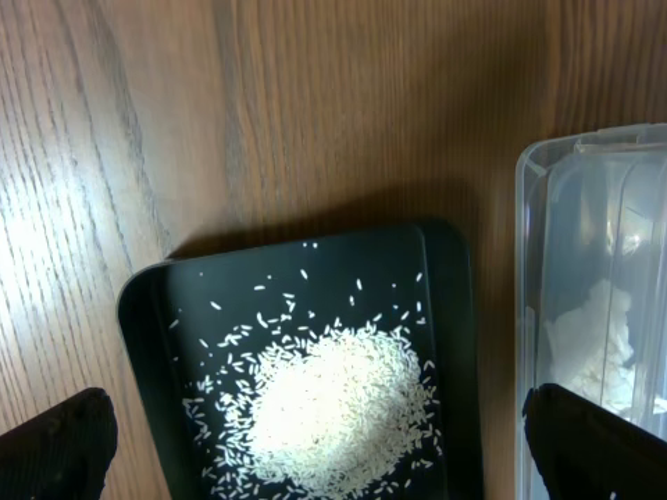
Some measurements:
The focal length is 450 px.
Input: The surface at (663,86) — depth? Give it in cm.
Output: About 29.5 centimeters.
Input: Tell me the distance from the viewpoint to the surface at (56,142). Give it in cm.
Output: About 23.3 centimeters.
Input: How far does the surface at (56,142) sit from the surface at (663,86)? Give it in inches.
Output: About 14.5 inches.
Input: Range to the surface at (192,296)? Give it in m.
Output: About 0.264 meters.
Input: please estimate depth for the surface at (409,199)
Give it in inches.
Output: About 11.0 inches.
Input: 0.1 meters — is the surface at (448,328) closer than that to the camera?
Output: Nope.
